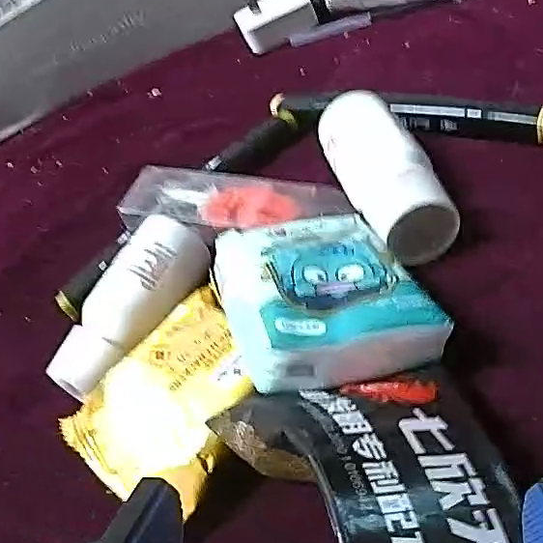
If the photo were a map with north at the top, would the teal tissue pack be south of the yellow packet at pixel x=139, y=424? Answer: no
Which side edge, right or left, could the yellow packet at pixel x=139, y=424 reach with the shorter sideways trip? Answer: left
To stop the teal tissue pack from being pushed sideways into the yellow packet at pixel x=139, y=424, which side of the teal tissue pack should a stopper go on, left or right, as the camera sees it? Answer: left
